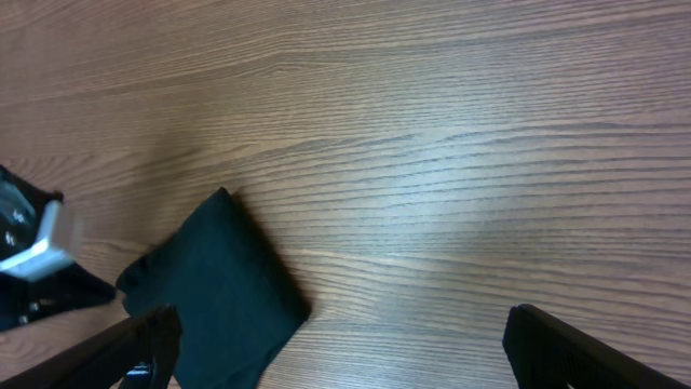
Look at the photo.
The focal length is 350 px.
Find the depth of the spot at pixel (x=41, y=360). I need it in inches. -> Depth: 20.8in.
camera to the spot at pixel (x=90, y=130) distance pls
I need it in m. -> I'd say 0.498m.
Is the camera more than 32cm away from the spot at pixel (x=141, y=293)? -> Yes
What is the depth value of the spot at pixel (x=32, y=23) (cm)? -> Close to 54.0cm.
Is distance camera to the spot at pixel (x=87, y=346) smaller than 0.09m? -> Yes
